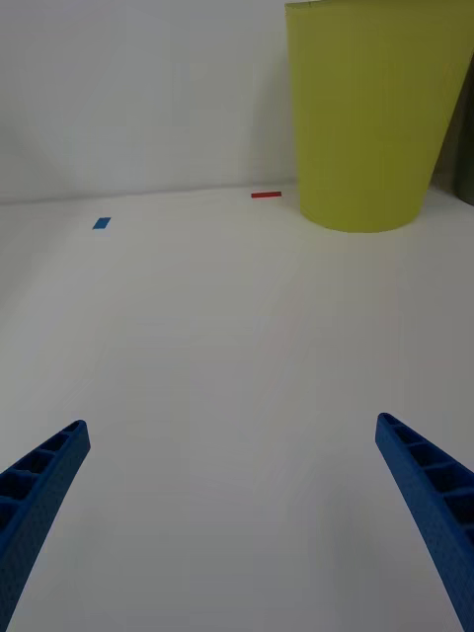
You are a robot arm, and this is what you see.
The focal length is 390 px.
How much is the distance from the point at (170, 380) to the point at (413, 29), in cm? 35.8 centimetres
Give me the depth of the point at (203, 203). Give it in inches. 22.9 inches
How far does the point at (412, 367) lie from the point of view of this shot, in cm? 28.6 centimetres
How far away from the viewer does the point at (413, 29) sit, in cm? 32.9 centimetres
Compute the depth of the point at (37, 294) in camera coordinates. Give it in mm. 413 millimetres
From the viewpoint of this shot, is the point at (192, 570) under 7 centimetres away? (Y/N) N
